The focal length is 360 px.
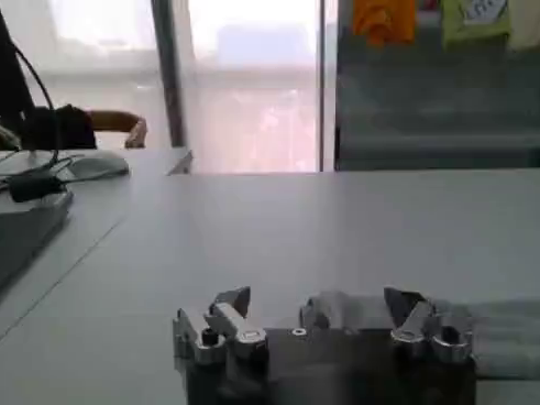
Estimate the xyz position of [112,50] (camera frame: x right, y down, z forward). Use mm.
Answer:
(-715, -696, 1715)

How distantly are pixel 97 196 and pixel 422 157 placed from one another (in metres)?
1.281

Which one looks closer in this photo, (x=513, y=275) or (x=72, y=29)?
(x=513, y=275)

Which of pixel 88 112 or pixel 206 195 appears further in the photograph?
pixel 88 112

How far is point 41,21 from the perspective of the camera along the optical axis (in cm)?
169.9

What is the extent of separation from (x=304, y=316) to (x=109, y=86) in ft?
5.913

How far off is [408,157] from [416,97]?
9.70 inches

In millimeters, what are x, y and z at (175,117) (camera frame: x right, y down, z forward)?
(-448, -407, 1773)

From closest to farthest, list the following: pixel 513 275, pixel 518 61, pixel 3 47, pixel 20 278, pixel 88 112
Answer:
1. pixel 513 275
2. pixel 20 278
3. pixel 3 47
4. pixel 518 61
5. pixel 88 112

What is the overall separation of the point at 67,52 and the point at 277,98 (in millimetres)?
986

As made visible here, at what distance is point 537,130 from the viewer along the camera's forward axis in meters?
1.190

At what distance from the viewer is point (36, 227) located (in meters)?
0.462

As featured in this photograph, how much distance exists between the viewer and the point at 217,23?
1621 millimetres

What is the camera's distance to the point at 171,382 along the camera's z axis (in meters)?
0.246

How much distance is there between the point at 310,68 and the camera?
5.349 ft

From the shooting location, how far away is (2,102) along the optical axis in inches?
31.19

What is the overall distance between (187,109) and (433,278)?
1.620 metres

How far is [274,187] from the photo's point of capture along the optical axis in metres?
0.588

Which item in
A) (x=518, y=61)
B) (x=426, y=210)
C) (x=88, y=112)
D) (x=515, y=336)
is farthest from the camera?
(x=88, y=112)

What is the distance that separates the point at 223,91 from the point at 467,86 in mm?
1062

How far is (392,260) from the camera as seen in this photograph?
36.8 centimetres

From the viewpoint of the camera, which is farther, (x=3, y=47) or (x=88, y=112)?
(x=88, y=112)

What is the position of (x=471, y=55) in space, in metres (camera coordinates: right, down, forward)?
(0.792, -0.578, 1.370)
